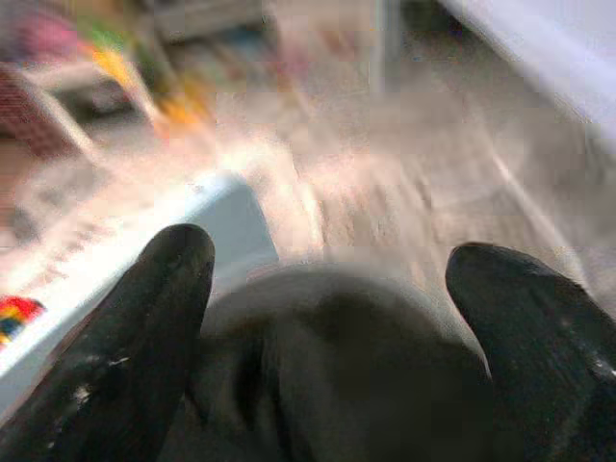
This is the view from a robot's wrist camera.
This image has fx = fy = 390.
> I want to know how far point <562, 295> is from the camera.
Estimated at 0.068 m.
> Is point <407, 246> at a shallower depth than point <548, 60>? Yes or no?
No.
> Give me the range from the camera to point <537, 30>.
Estimated at 0.417 m.
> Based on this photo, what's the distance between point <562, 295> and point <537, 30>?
That's roughly 0.464 m.
